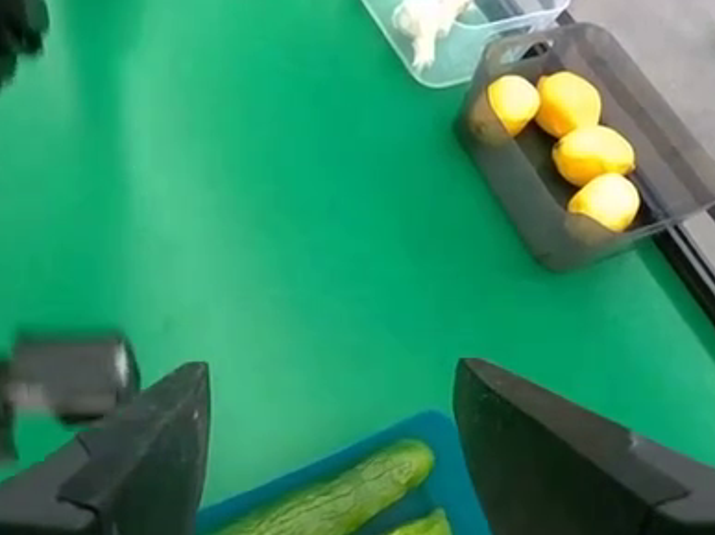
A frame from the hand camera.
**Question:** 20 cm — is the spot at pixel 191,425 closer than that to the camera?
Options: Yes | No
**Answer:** Yes

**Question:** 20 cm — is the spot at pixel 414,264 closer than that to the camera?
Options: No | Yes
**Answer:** No

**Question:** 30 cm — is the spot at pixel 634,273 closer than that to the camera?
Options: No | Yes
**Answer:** No

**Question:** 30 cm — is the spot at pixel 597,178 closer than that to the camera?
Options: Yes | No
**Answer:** No

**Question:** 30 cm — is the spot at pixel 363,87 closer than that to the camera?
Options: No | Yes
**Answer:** No

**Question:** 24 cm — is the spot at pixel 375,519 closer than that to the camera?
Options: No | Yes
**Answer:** No

